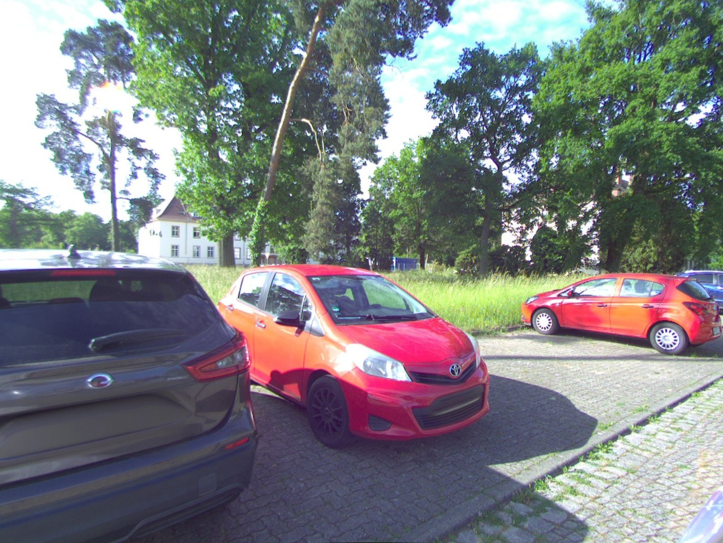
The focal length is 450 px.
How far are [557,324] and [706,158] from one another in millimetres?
30020

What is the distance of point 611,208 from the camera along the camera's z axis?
3478cm

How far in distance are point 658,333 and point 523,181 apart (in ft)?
80.7

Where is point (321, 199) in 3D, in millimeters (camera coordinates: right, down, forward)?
(-2085, -3622, 23491)

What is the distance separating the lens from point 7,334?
3.10m

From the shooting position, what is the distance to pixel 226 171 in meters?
27.5

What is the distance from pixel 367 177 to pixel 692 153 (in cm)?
3294

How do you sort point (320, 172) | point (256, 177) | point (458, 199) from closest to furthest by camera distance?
point (320, 172) < point (256, 177) < point (458, 199)

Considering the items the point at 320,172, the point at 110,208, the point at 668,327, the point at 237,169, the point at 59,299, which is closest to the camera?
the point at 59,299

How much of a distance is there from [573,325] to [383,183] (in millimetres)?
44834

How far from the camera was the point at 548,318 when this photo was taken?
10.3 meters

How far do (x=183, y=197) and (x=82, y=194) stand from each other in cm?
1532

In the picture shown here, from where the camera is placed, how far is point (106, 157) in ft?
136

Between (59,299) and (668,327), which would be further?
(668,327)

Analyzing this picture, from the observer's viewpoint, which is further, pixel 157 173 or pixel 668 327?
pixel 157 173

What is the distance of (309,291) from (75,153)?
44.9 metres

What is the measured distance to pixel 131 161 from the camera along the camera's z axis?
4195cm

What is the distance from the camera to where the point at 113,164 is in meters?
42.1

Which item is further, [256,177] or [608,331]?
[256,177]

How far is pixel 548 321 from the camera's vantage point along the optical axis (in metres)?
10.3

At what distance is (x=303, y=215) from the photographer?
98.2 feet

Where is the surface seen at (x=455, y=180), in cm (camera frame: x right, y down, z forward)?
(722, -665, 3396)

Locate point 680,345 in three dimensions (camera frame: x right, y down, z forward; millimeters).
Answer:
(6033, 1355, 8342)
